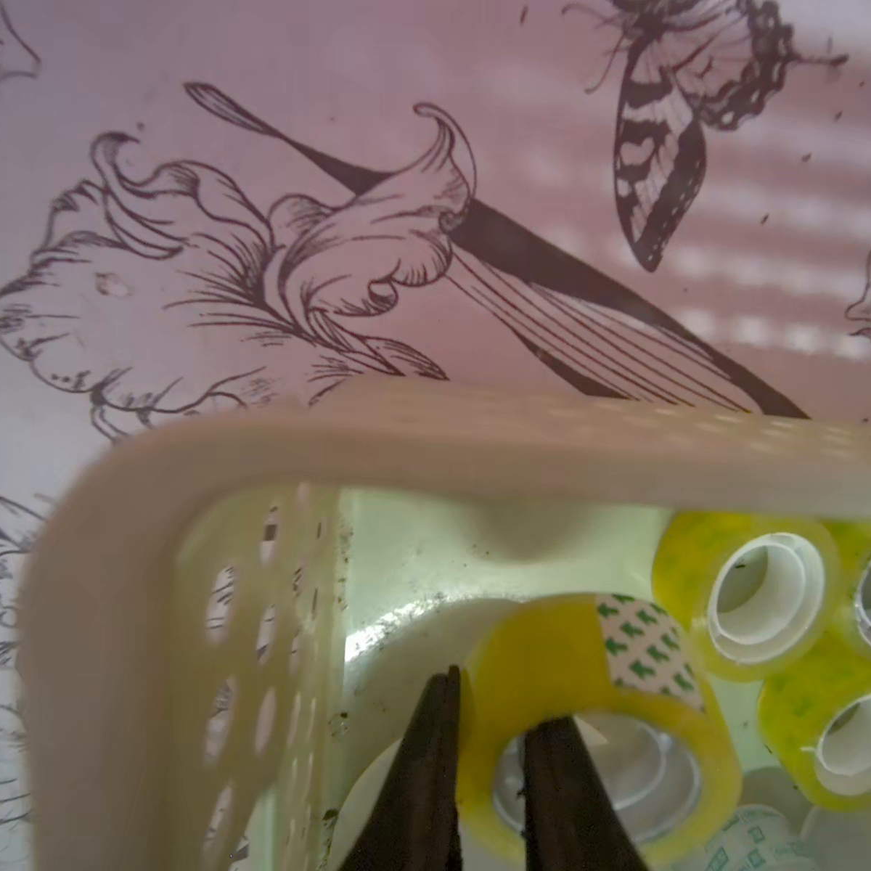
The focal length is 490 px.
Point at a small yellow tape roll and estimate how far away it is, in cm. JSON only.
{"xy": [747, 633], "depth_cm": 14.3}
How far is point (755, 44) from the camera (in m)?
0.117
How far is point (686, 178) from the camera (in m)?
0.122
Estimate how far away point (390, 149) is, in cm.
11.0
